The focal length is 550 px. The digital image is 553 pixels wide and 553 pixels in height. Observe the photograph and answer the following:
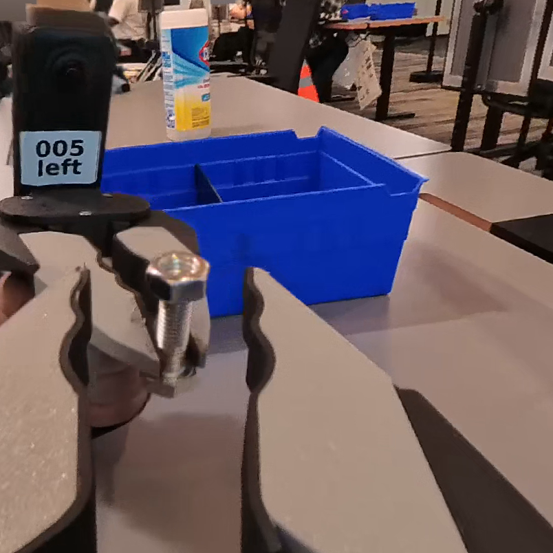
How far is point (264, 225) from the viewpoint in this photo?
1.401 feet

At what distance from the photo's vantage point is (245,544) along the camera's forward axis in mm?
78

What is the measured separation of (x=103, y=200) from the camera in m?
0.266

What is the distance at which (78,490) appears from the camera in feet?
0.225

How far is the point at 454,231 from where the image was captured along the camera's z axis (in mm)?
638

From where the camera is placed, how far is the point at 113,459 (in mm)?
309

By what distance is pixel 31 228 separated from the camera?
225 millimetres

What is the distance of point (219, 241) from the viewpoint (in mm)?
423

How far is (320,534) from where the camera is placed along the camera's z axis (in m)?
0.069
